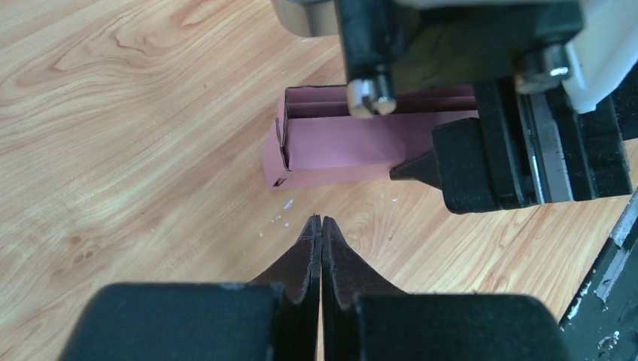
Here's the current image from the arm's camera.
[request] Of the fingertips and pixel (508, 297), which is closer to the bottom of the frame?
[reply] pixel (508, 297)
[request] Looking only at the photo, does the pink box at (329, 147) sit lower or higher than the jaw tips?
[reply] higher
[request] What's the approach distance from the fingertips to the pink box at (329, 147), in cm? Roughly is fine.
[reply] 3
